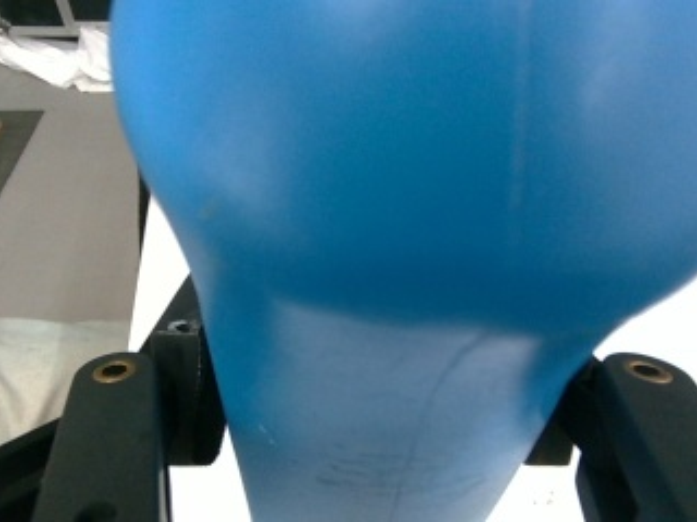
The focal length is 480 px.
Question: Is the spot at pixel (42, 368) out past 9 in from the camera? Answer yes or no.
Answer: Yes

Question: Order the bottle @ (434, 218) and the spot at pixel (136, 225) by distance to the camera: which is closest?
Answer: bottle @ (434, 218)

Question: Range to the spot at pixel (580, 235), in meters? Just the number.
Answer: 0.045

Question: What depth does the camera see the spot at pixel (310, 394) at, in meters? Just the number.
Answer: 0.060

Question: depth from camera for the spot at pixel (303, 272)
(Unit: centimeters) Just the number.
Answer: 4.6

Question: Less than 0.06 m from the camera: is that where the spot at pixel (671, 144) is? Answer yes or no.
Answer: Yes

